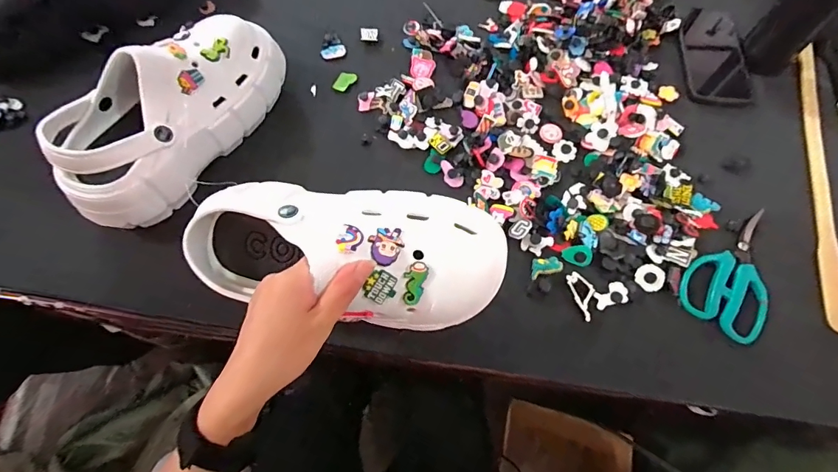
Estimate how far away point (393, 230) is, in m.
0.309
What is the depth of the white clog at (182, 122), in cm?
46.1
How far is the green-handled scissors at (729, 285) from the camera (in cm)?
44.7
